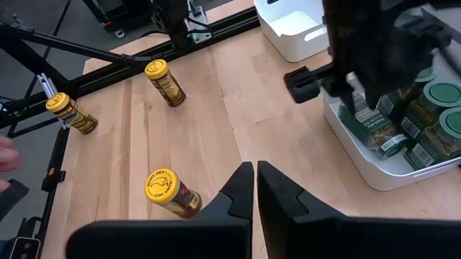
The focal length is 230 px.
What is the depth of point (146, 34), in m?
0.782
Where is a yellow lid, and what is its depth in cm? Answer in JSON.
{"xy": [162, 183], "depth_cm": 32.7}
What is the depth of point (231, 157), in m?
0.442
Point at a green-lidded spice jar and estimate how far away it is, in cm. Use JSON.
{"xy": [437, 147], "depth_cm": 27.6}
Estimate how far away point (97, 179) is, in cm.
49.9
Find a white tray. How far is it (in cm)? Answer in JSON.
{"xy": [385, 175], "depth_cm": 29.9}
